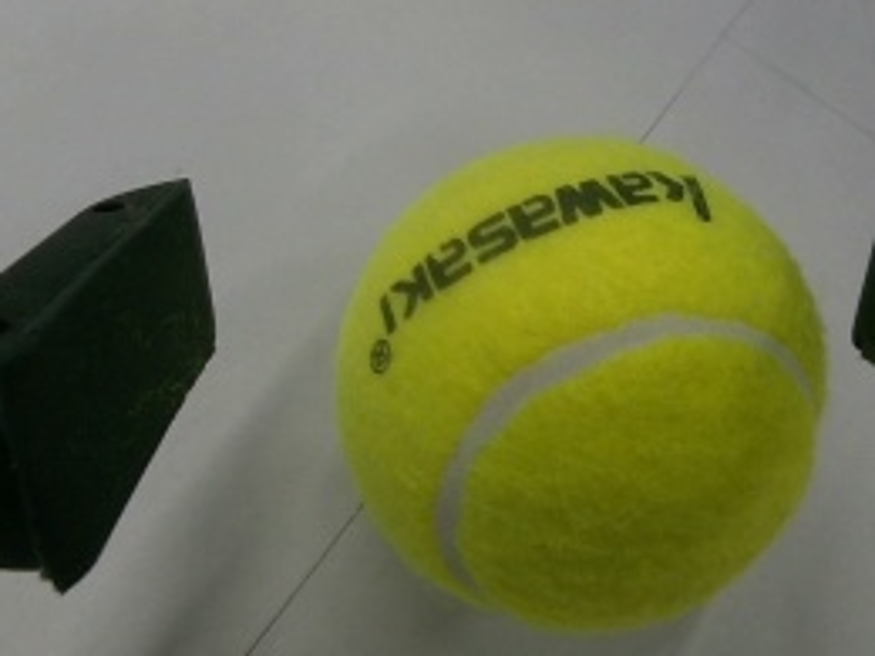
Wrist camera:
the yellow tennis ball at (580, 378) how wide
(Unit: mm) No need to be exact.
The yellow tennis ball at (580, 378): about 57 mm.
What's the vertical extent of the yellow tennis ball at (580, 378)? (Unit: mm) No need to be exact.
Its top is 64 mm up.
